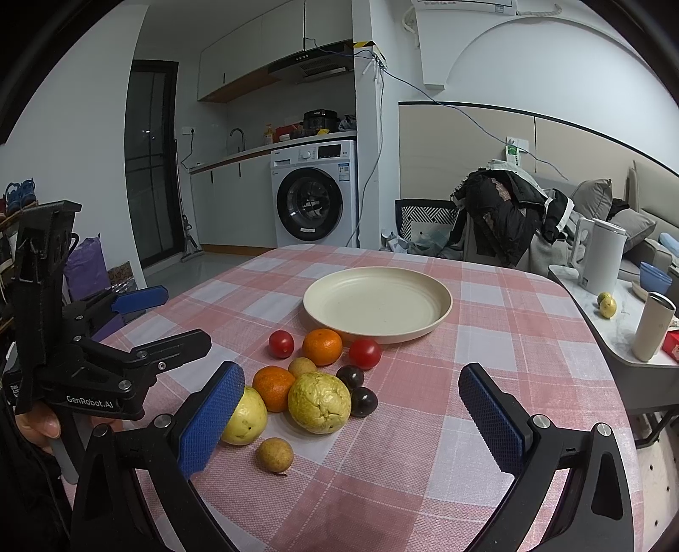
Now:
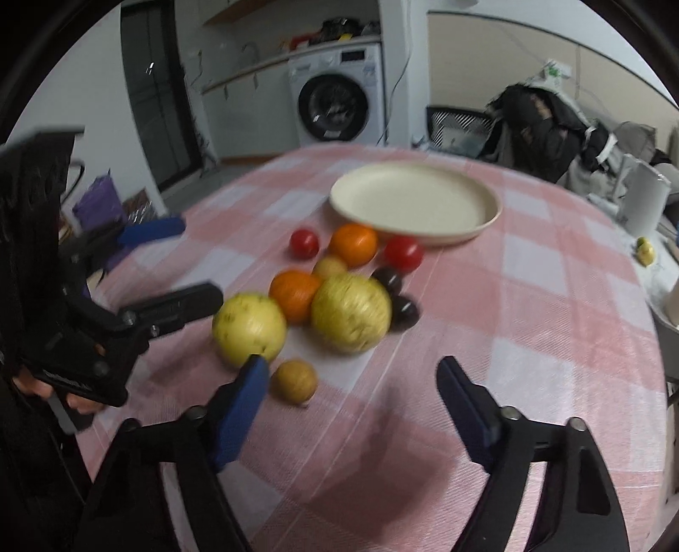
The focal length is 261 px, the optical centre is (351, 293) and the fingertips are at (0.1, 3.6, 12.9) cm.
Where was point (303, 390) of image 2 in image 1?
[281, 461]
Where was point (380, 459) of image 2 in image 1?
[348, 515]
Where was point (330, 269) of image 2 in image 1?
[302, 367]
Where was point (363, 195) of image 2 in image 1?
[333, 301]
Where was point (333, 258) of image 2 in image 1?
[305, 358]
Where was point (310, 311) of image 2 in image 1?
[287, 401]
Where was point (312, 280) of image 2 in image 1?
[288, 376]
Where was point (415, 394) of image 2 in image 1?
[376, 464]
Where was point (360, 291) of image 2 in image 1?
[326, 384]
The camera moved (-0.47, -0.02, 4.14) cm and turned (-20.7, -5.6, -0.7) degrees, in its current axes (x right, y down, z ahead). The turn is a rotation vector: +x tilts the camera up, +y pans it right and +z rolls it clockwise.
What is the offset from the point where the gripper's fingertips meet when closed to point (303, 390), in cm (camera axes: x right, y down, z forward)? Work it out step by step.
Same point in image 1: (281, 461)
Lens distortion: too large to triangulate
Depth by eye ≈ 13.1 cm
Right of the camera ≈ -2.5 cm
Down from the camera ≈ 5.2 cm
From the fingertips = (right, down, depth) - fingertips = (-2.5, 5.2, 13.1) - (0.1, 3.6, 12.9) = (-2.6, 1.6, 0.2) cm
Would closing now pinch that exact spot? maybe
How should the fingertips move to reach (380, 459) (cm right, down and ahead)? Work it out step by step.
Same point in image 1: (348, 515)
Lens distortion: too large to triangulate
Depth by eye ≈ 11.6 cm
Right of the camera ≈ 1.6 cm
Down from the camera ≈ 8.7 cm
From the fingertips = (right, down, depth) - fingertips = (1.6, 8.7, 11.6) - (0.1, 3.6, 12.9) = (1.5, 5.1, -1.3) cm
Would closing now pinch that exact spot? no
